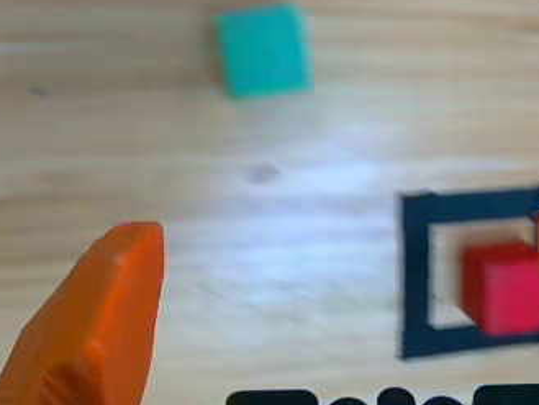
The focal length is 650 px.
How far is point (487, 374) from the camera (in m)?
0.402
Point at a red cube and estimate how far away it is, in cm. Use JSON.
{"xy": [505, 302], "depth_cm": 34.6}
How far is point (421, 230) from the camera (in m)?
0.376
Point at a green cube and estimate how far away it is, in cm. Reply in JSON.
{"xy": [261, 40], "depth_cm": 30.0}
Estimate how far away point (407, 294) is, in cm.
38.2
